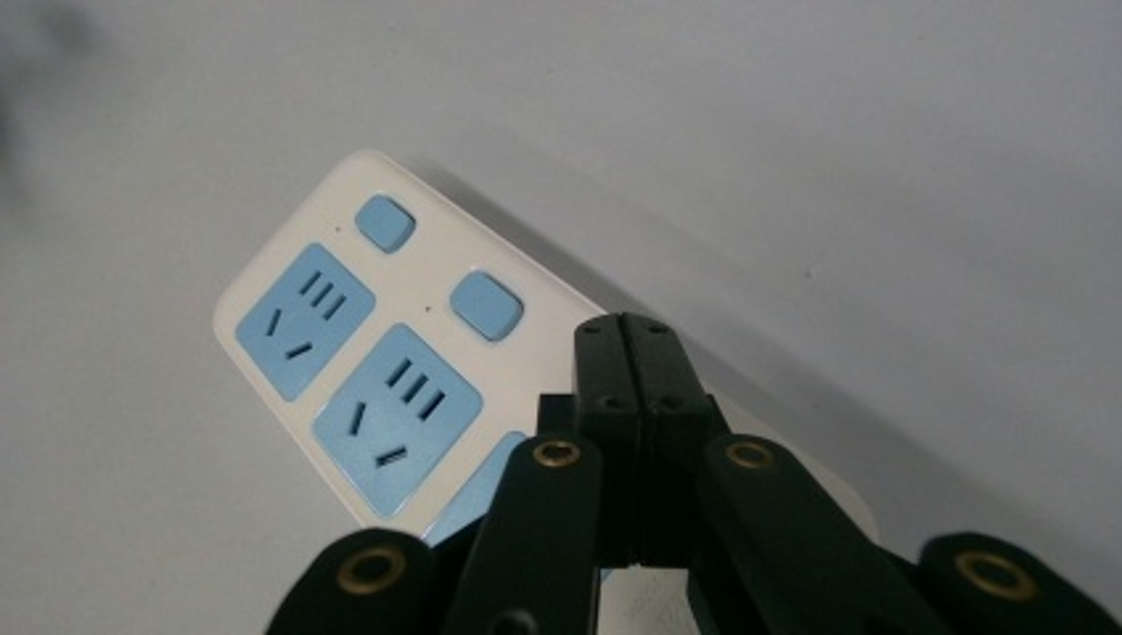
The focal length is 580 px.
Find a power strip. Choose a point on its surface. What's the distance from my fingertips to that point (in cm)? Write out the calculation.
Where the fingertips would meet: pixel (605, 350), depth ~ 11.2 cm
Power strip: pixel (395, 324), depth ~ 13.9 cm
Forward = object depth - fingertip depth = 13.9 - 11.2 = 2.7 cm
Right of the fingertips ~ -4.9 cm
Down from the fingertips ~ -0.5 cm
Total distance = sqrt(forward**2 + right**2 + down**2) = sqrt(2.7**2 + (-4.9)**2 + (-0.5)**2) = 5.6 cm
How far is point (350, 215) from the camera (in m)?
0.157
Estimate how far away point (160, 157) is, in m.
0.250
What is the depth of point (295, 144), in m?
0.222
